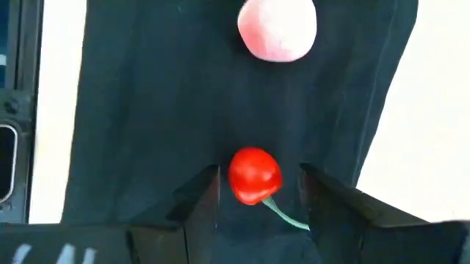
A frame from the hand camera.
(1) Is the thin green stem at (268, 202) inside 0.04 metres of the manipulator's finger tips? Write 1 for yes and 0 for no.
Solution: 1
